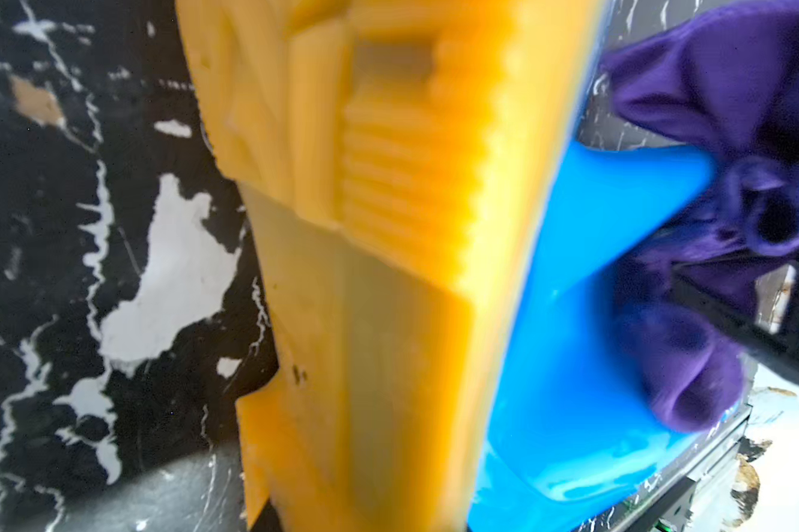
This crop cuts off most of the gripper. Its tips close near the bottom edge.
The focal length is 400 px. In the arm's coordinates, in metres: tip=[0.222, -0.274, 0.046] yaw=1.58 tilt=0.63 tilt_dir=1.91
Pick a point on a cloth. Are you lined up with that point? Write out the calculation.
Cloth: at (745, 117)
Going straight down, the gripper lands at: (295, 432)
Gap right in the picture ≈ 0.139 m
Gap up in the picture ≈ 0.087 m
Picture right, in the arm's axes = (cos(yaw), sin(yaw)) = (cos(1.58), sin(1.58)) = (-0.009, 1.000)
Picture up, in the arm's axes = (-sin(yaw), cos(yaw)) = (-1.000, -0.009)
Move = gap right × picture right + gap up × picture up = 0.139 × (-0.009, 1.000) + 0.087 × (-1.000, -0.009) = (-0.088, 0.138) m
Target = tip + move = (0.222, -0.274) + (-0.088, 0.138) = (0.134, -0.136) m
Distance to move = √((-0.088)² + 0.138²) = 0.164 m
Lined up (within 0.02 m)? 0.164 ≥ 0.02, so no
